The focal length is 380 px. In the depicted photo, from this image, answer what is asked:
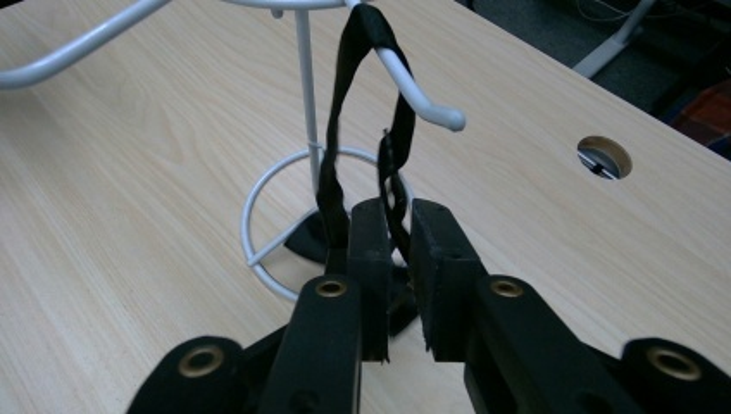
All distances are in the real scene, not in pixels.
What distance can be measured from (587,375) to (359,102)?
33.1 centimetres

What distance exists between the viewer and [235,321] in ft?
0.823

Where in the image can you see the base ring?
(259, 206)

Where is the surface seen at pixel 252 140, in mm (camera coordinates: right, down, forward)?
(-98, -58, 327)

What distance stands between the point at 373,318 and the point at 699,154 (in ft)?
1.380

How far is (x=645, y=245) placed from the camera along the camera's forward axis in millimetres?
298

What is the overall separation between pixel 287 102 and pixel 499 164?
7.93 inches

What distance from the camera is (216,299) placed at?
258mm

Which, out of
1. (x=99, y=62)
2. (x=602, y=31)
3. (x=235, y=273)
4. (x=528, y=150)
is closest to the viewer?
(x=235, y=273)

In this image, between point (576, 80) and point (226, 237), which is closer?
point (226, 237)

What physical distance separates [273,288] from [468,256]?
20.8 centimetres

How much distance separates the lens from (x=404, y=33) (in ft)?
1.346

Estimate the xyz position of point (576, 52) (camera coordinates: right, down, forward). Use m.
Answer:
(0.783, -0.569, 1.375)

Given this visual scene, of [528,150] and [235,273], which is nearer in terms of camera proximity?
[235,273]

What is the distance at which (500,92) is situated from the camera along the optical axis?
374mm

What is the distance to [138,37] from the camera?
387 millimetres

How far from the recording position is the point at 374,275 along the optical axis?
0.252ft

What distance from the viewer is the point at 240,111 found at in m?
0.343
